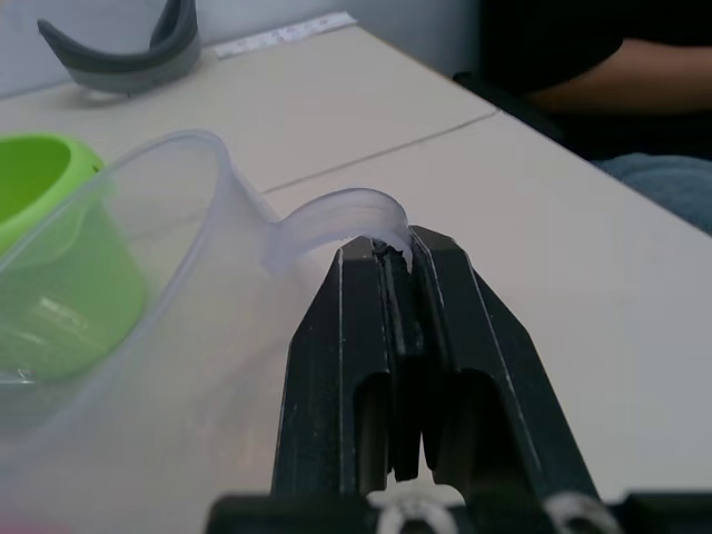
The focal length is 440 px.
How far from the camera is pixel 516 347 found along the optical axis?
61mm

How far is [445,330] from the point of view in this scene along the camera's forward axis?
61 mm

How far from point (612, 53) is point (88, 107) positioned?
2.050 feet

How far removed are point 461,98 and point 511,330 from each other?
1.219ft

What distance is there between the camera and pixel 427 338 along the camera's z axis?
63 mm

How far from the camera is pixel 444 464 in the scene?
0.066 m

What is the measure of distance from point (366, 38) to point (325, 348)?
59.0cm

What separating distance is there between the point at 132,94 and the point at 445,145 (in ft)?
1.262

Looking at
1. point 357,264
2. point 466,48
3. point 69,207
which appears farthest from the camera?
point 466,48

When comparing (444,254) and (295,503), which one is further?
(444,254)

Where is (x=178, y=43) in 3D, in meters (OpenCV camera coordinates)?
(-0.200, -0.247, 0.485)

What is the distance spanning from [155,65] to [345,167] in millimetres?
310

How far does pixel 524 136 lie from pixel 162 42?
40.8 cm

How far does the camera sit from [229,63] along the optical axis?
0.536 metres

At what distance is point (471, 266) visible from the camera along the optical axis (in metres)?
0.070

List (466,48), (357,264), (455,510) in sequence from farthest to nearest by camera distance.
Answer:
(466,48)
(357,264)
(455,510)

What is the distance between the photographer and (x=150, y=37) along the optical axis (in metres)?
0.566

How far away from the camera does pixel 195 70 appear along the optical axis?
531 millimetres

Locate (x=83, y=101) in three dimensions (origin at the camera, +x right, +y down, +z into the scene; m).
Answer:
(-0.317, -0.189, 0.502)

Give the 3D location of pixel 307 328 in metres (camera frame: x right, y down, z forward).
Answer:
(-0.007, 0.009, 0.064)

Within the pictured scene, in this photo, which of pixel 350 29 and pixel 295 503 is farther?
pixel 350 29

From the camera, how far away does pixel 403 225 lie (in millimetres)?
84

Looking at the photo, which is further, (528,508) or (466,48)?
(466,48)
